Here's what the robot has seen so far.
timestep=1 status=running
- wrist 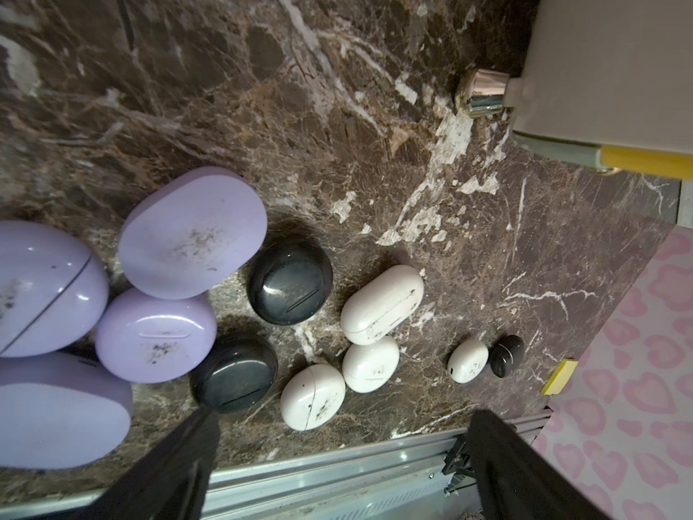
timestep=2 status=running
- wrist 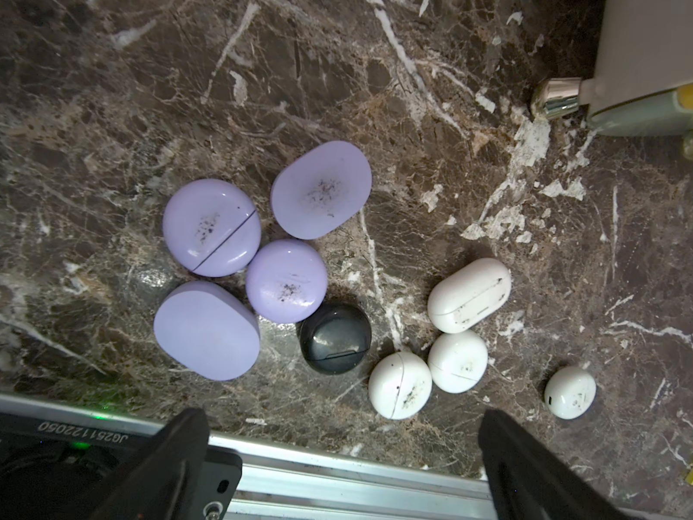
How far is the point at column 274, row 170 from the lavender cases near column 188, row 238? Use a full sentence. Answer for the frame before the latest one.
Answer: The distance of the point at column 274, row 170 from the lavender cases near column 188, row 238 is about 5.4 centimeters.
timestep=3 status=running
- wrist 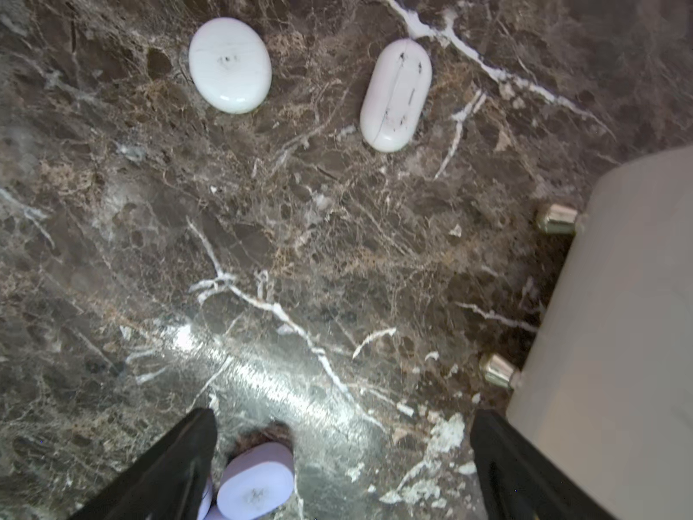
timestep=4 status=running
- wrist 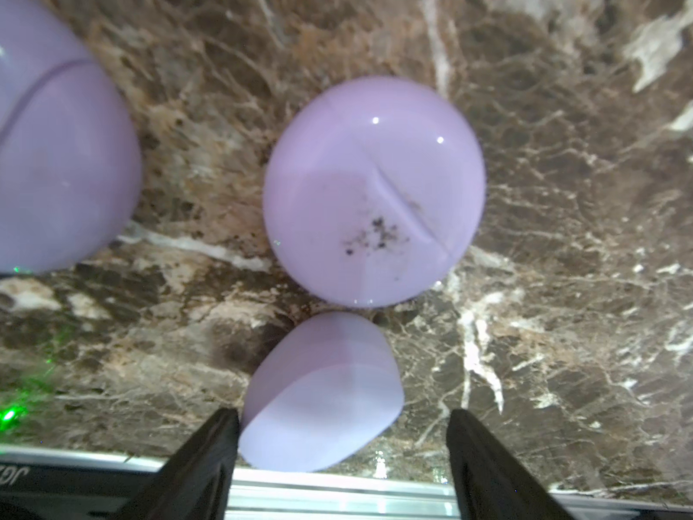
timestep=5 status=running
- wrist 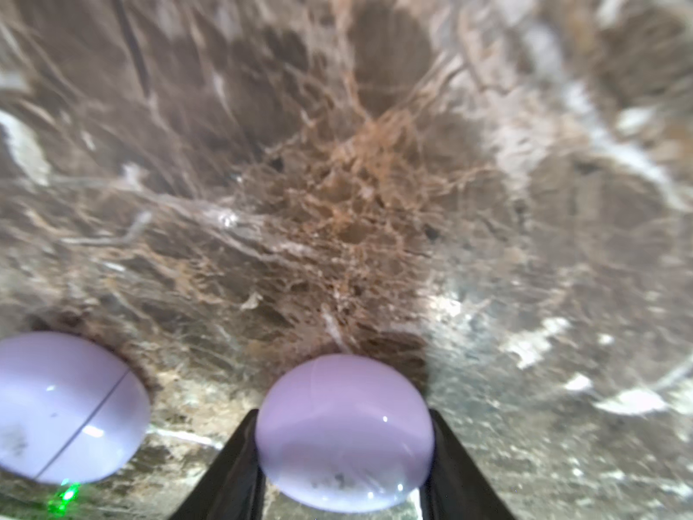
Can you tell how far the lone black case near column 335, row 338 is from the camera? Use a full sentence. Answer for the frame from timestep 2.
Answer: Relative to the camera, the lone black case near column 335, row 338 sits at a depth of 18.7 centimeters.
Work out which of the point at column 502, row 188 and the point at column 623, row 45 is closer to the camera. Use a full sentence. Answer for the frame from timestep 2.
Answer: Looking at the point at column 502, row 188 and the point at column 623, row 45, the camera sits closer to the point at column 623, row 45.
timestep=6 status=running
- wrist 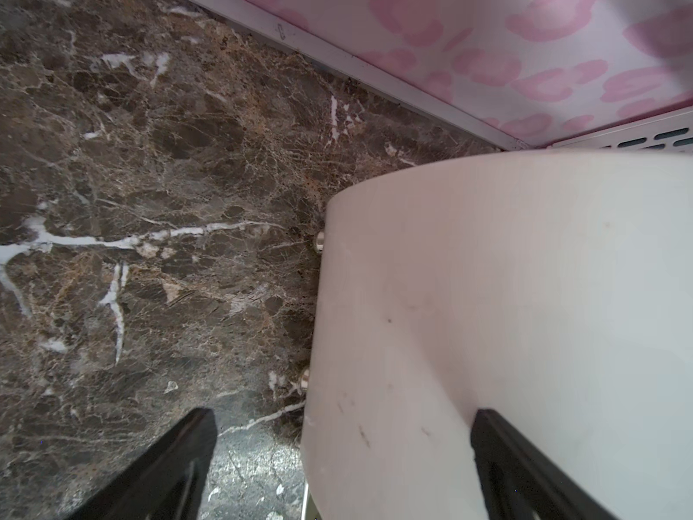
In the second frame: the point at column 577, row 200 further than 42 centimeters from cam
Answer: nope
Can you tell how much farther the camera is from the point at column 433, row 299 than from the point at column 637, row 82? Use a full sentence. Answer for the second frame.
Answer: With the point at column 637, row 82 set to zero depth, the point at column 433, row 299 sits at 7.8 centimeters.
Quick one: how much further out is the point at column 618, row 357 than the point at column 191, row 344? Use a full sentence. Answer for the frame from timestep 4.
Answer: Taking the point at column 191, row 344 as the reference, the point at column 618, row 357 is farther away by 3.9 centimeters.
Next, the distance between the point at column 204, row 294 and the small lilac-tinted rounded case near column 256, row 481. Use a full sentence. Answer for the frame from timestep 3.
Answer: Going straight from the point at column 204, row 294 to the small lilac-tinted rounded case near column 256, row 481 covers 13.6 centimeters.
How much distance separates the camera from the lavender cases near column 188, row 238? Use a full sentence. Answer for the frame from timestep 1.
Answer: From where the picture was taken, the lavender cases near column 188, row 238 is about 11.3 centimeters away.
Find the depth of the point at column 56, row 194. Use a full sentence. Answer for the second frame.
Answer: The estimated depth of the point at column 56, row 194 from the camera is 14.4 centimeters.
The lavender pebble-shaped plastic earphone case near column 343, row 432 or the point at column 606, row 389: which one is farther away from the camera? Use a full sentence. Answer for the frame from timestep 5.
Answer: Comparing how far the lavender pebble-shaped plastic earphone case near column 343, row 432 and the point at column 606, row 389 are from the camera, the farther is the point at column 606, row 389.
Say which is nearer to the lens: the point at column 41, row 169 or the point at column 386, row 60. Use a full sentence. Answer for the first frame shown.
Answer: Of the point at column 41, row 169 and the point at column 386, row 60, the lower depth value goes to the point at column 41, row 169.
